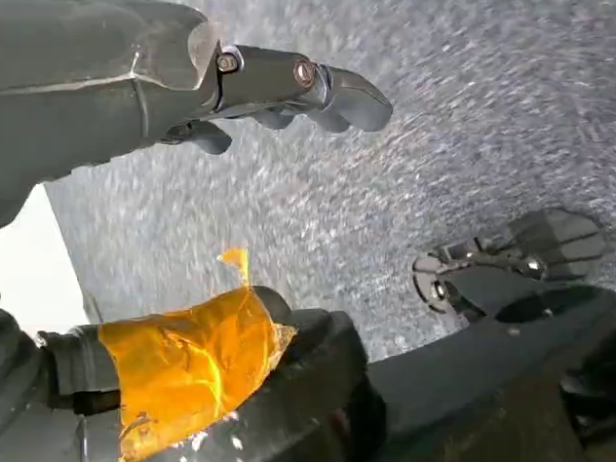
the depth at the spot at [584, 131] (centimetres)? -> About 52.3 centimetres.
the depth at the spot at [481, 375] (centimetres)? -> About 15.7 centimetres.
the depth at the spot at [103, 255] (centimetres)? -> About 132.0 centimetres.
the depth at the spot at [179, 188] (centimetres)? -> About 102.9 centimetres.
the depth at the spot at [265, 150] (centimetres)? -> About 82.8 centimetres.
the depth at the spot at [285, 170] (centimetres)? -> About 80.6 centimetres.
